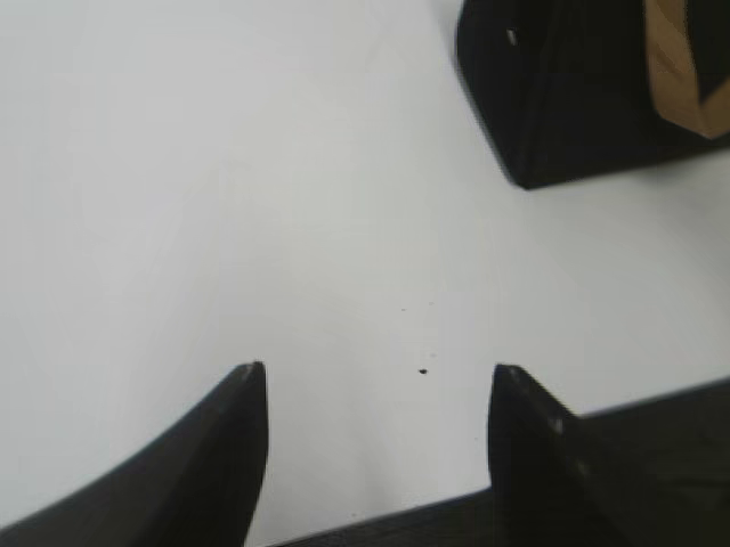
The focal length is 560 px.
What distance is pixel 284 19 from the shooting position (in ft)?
1.666

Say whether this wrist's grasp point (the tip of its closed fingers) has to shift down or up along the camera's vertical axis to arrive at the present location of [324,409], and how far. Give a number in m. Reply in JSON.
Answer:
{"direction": "down", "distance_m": 0.060}

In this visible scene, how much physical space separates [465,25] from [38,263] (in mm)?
361

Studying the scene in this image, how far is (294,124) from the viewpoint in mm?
444

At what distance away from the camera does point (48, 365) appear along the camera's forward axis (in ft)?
1.139

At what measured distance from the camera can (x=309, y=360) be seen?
34.6cm

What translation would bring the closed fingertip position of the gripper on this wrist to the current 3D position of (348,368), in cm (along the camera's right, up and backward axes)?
(-1.3, -3.8, -22.3)

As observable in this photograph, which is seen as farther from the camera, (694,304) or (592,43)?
(694,304)

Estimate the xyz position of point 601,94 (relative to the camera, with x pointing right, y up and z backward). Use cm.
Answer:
(14.7, 10.0, -35.1)

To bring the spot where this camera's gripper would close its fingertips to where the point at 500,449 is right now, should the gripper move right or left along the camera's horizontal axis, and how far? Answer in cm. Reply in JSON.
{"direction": "right", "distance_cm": 2.4}

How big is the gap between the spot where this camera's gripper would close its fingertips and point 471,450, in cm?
22.1

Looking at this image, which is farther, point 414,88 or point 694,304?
point 414,88

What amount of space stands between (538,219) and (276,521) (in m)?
0.256

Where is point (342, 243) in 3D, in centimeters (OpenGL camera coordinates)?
(-1.6, 0.8, -38.9)

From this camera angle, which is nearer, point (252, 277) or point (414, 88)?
point (252, 277)

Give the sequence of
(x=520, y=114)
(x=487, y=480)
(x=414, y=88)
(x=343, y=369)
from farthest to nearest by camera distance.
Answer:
(x=414, y=88)
(x=520, y=114)
(x=343, y=369)
(x=487, y=480)

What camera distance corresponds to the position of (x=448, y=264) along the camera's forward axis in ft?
1.242

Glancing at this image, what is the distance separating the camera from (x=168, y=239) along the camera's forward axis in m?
0.392

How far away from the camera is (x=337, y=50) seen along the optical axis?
48.6cm

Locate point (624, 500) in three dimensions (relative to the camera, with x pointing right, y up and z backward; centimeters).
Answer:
(3.2, -3.1, -7.1)

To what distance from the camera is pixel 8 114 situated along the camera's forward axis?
456mm

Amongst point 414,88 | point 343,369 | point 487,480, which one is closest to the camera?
point 487,480

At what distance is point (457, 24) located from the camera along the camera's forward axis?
1.532 feet

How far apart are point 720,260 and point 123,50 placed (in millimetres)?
495

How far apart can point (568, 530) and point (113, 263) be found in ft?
1.203

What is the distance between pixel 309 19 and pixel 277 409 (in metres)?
0.350

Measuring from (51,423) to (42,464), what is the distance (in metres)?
0.023
